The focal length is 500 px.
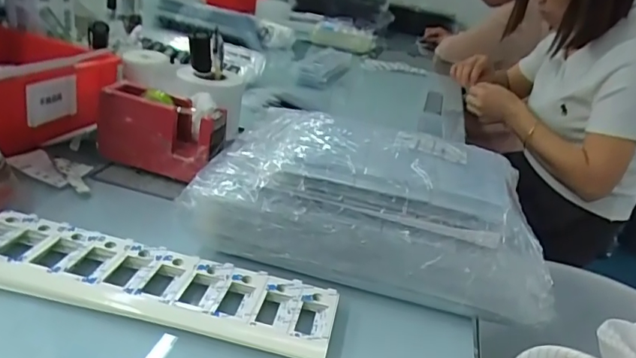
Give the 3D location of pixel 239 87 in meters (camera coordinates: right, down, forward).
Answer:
(-0.099, -0.115, 0.630)

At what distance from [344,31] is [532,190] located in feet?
2.47

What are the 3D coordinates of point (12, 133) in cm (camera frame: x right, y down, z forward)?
(-33.0, -4.9, 54.0)

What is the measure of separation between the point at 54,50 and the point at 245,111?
0.28 m

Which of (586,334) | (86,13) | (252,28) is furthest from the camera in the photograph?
(252,28)

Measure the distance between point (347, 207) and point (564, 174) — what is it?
0.68m

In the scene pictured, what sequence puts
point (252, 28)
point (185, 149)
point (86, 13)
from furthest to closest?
point (252, 28), point (86, 13), point (185, 149)

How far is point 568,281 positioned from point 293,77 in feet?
2.15

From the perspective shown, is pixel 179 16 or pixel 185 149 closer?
pixel 185 149

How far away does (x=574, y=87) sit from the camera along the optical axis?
0.99m

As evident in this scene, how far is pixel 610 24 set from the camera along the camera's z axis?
920 millimetres

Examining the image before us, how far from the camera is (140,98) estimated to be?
51.7cm

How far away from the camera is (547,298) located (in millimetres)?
376

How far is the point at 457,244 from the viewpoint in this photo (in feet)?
1.27

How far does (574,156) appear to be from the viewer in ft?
3.04

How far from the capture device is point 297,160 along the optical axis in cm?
40.5

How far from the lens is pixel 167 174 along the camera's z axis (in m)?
0.54

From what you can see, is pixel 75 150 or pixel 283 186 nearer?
pixel 283 186

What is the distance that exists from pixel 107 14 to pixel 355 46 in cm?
81.7

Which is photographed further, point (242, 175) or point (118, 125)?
point (118, 125)

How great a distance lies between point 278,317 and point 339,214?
9.1cm

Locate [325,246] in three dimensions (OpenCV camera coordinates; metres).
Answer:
(0.006, 0.054, 0.401)

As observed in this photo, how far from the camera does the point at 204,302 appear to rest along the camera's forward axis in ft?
1.21
